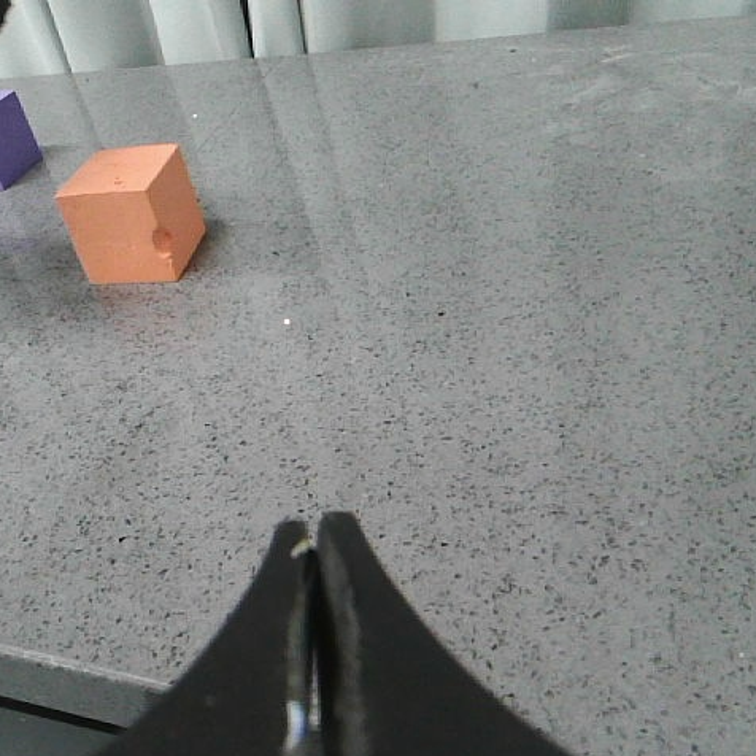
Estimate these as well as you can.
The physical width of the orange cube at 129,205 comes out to 8.0 centimetres.
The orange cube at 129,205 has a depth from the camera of 44.9 centimetres.
